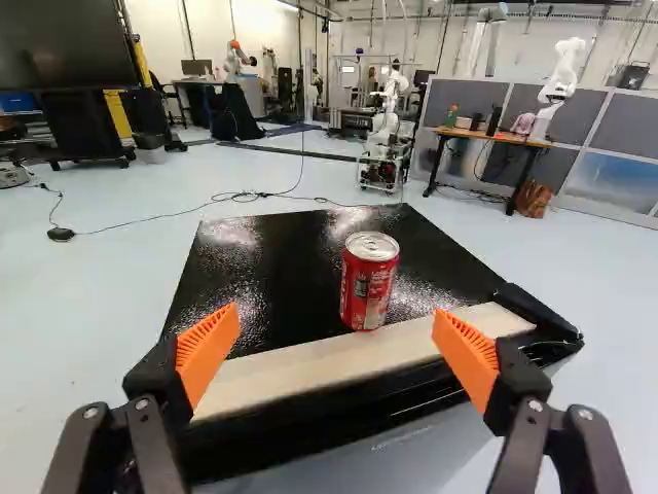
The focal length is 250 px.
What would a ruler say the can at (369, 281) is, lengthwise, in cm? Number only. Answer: 11.3
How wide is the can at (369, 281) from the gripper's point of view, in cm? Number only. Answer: 5.5
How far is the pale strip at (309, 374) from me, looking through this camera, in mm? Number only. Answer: 247
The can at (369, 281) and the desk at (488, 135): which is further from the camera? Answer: desk
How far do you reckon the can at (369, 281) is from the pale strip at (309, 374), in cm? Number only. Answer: 11.0
